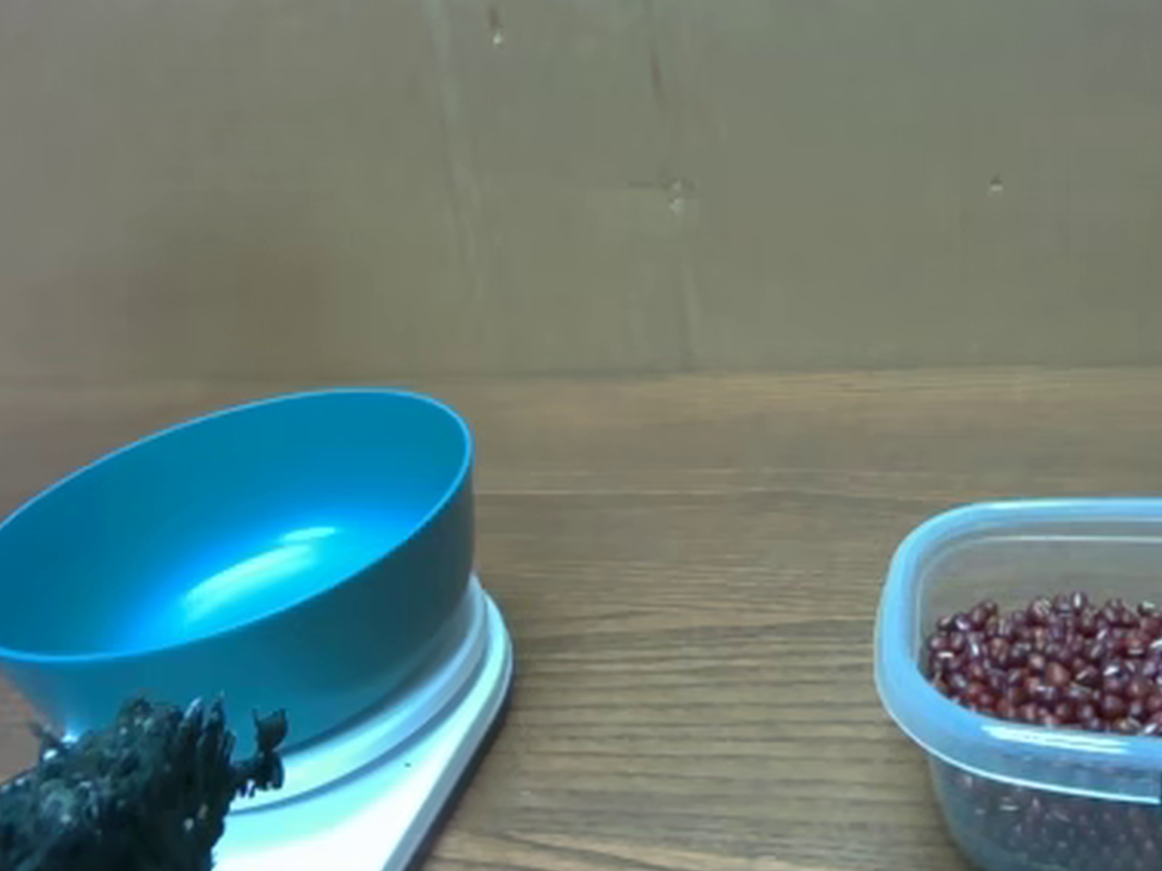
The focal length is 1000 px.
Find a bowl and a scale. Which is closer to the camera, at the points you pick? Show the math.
Bowl: at (240, 562), depth: about 41.0 cm
Scale: at (320, 847), depth: about 30.2 cm
Compare the depths: 30.2 < 41.0
Answer: scale
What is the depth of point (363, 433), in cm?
41.4
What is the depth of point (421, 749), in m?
0.335
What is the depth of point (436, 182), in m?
0.644
